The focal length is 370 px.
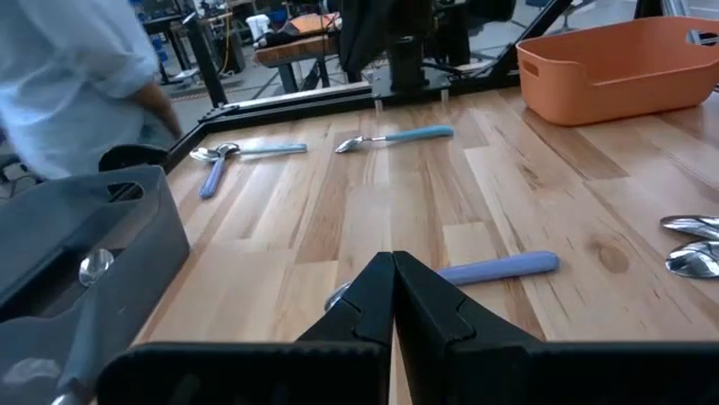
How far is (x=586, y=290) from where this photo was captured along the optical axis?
0.231 m

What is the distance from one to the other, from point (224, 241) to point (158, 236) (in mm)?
64

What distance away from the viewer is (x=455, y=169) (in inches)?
15.40

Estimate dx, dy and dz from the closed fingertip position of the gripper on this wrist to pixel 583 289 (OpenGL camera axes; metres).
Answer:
(0.133, -0.035, -0.123)

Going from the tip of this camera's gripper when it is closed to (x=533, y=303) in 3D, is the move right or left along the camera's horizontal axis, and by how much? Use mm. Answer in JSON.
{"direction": "right", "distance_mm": 99}

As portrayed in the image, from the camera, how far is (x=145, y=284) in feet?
0.917

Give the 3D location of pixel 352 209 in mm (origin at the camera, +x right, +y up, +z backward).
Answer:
(-10, -4, -360)

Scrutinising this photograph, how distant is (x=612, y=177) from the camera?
1.083 feet

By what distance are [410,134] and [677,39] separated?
357 millimetres

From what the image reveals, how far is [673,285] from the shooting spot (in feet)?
0.732

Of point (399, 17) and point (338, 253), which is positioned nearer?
point (399, 17)

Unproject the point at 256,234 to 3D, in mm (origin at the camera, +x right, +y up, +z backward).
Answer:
(-102, -28, -354)

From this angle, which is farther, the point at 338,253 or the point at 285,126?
the point at 285,126

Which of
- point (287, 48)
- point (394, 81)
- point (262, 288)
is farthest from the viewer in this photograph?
point (287, 48)

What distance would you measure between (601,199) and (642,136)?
0.138 m

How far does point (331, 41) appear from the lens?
1.560 m

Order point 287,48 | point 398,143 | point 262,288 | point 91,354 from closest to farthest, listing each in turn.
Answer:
1. point 91,354
2. point 262,288
3. point 398,143
4. point 287,48

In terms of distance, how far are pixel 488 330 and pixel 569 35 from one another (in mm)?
570

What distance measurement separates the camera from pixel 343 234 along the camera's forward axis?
33.0 cm

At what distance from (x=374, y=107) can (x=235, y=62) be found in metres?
5.525

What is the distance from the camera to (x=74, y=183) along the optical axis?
0.339 m

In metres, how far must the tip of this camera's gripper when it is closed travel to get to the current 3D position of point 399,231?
0.210

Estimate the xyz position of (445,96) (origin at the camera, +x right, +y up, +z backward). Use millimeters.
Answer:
(132, 173, -574)

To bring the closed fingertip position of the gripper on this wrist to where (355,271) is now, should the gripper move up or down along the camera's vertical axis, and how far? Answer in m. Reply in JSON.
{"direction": "down", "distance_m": 0.032}

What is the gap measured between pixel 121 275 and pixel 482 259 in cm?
26.1

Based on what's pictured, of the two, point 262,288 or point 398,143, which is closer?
point 262,288

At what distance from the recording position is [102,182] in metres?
0.337
